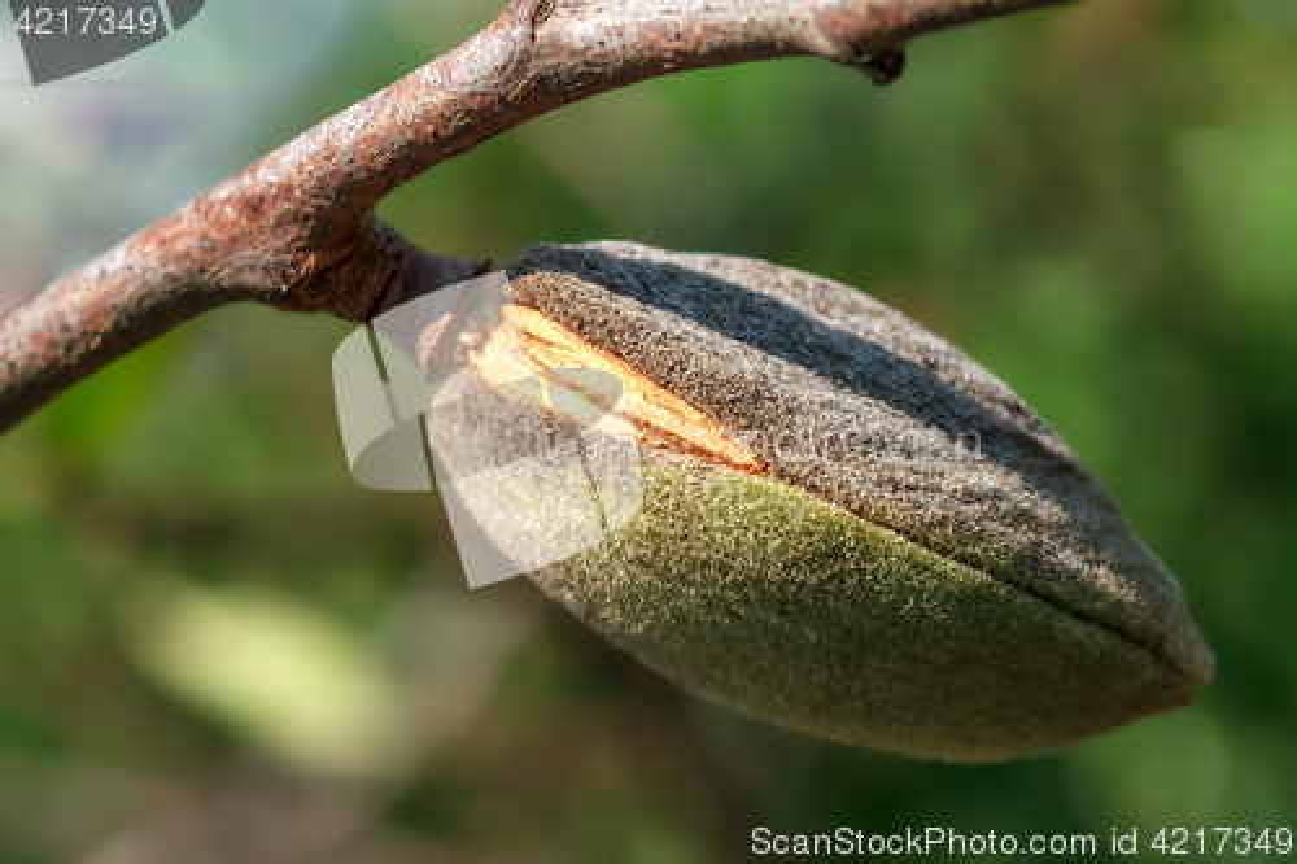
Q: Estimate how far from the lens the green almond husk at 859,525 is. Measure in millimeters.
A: About 59 millimeters
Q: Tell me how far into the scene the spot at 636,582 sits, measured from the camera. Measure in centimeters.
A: About 6.1 centimeters
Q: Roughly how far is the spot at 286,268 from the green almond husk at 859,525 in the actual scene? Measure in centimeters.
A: About 3.1 centimeters
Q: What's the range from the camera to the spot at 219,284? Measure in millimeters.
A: About 63 millimeters
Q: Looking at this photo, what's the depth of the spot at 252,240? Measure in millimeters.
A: About 61 millimeters
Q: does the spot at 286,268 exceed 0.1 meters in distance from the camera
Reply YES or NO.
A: NO
